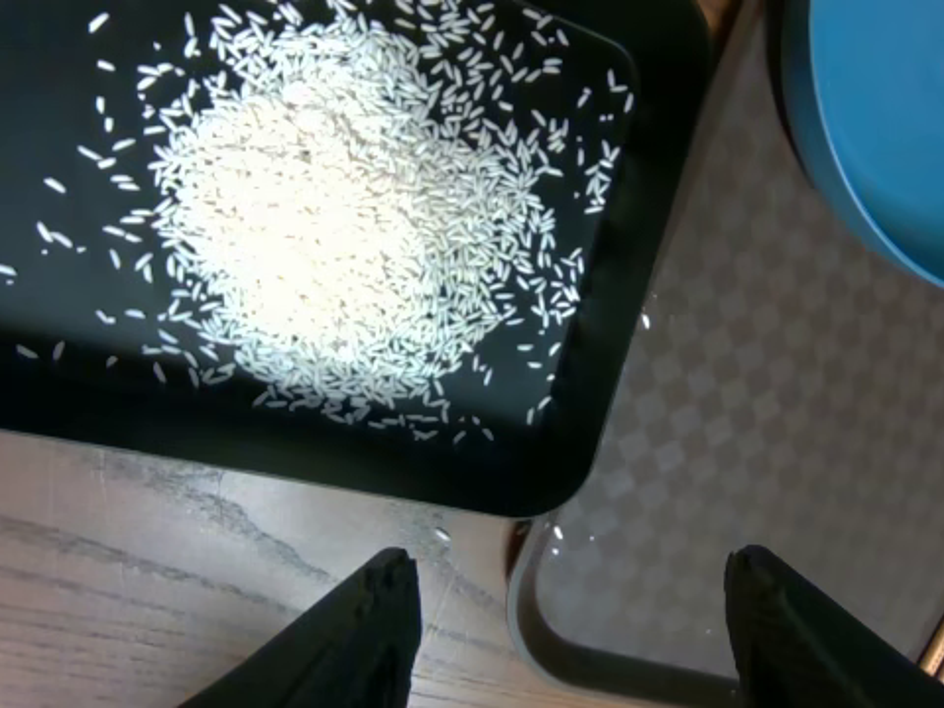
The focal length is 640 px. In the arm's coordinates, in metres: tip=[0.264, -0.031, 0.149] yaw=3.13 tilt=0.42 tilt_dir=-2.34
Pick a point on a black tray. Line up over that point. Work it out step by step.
Black tray: pixel (14, 107)
Where the gripper would land: (443, 381)
Gap right in the image ≈ -0.129 m
Gap up in the image ≈ 0.092 m
Image right, in the arm's axes = (cos(yaw), sin(yaw)) = (cos(3.13), sin(3.13)) = (-1.000, 0.012)
Image up, in the arm's axes = (-sin(yaw), cos(yaw)) = (-0.012, -1.000)
Move = gap right × image right + gap up × image up = -0.129 × (-1.000, 0.012) + 0.092 × (-0.012, -1.000) = (0.128, -0.094) m
New position = tip + move = (0.264, -0.031) + (0.128, -0.094) = (0.392, -0.125) m
Length of the move = √(0.128² + (-0.094)²) = 0.159 m
Lined up before the move (within 0.02 m)? 0.159 ≥ 0.02, so no
